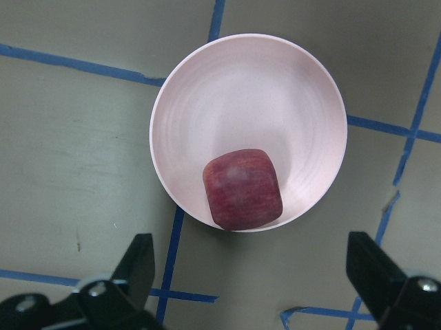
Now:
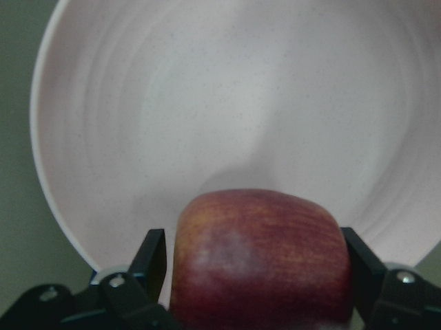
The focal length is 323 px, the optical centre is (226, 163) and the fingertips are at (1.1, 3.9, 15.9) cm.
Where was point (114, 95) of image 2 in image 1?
[177, 128]
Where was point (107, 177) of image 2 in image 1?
[177, 163]
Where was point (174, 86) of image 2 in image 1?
[201, 120]
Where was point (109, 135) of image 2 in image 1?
[176, 146]
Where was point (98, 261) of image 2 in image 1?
[176, 196]
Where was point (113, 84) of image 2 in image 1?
[176, 123]
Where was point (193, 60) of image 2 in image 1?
[208, 107]
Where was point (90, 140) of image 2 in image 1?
[169, 149]
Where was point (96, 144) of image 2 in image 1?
[171, 150]
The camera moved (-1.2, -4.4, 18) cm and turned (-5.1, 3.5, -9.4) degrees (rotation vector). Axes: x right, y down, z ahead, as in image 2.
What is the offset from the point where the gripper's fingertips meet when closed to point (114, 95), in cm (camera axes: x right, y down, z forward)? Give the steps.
Match in image 1: (177, 128)
Lens distortion: small
With the camera's turn undone = (177, 128) rotated by (5.1, -3.5, 9.4) degrees = (165, 89)
Shift in x = 165 - 114 = 51 px
Pixels from centre = 165 - 226 = -61 px
Depth = (focal length * move right - pixels from centre * move ahead) / shift = (323 * (-1.2) - (-61) * 18) / 51 = (-387.6 - (-1098)) / 51 = 710.4 / 51 = 13.9 cm
Right of the camera = (x - centre x) * depth / focal length = (114 - 226) * 13.9 / 323 = -4.8 cm
Down from the camera = (y - centre y) * depth / focal length = (95 - 163) * 13.9 / 323 = -2.9 cm
From the fingertips = (right, down, depth) - fingertips = (-4.8, -2.9, 13.9) - (1.1, 3.9, 15.9) = (-5.9, -6.8, -2.0) cm
Between the fingers? no
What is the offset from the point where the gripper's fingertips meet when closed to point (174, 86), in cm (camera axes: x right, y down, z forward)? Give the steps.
Match in image 1: (201, 120)
Lens distortion: small, but the parallax is too slight for a reliable depth
Estimated depth: about 14.7 cm
Right of the camera = (x - centre x) * depth / focal length = (174 - 226) * 14.7 / 323 = -2.4 cm
Down from the camera = (y - centre y) * depth / focal length = (86 - 163) * 14.7 / 323 = -3.5 cm
From the fingertips = (right, down, depth) - fingertips = (-2.4, -3.5, 14.7) - (1.1, 3.9, 15.9) = (-3.5, -7.4, -1.2) cm
Between the fingers? no
